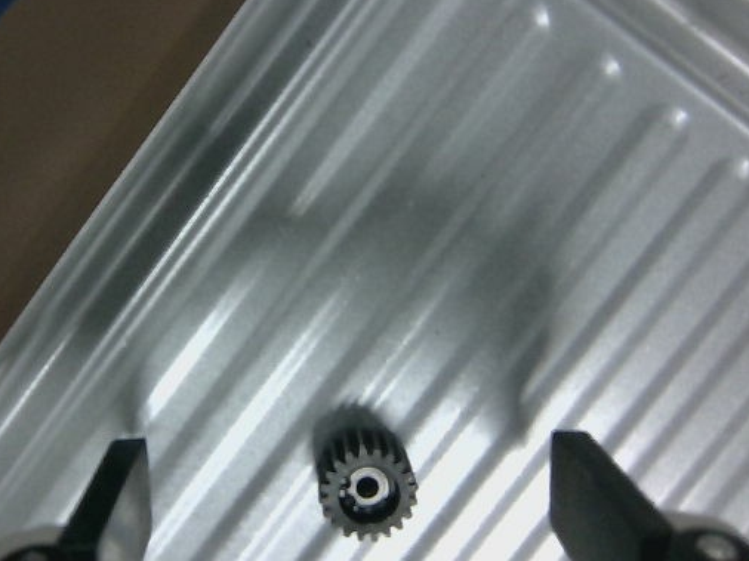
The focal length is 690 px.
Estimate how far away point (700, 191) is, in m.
0.156
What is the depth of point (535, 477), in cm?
16.0
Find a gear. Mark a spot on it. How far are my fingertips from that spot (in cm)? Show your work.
Where the fingertips would meet: pixel (345, 453), depth ≈ 16.0 cm
Gear: pixel (366, 472), depth ≈ 14.9 cm
Ahead = object depth − fingertip depth = 14.9 − 16.0 = -1.1 cm
Right of the fingertips ≈ 0.4 cm
Down from the fingertips ≈ 0.0 cm
Distance = √(ahead² + right² + down²) = √((-1.1)² + 0.4² + 0.0²) = 1.2 cm
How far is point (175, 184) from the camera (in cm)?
15.6
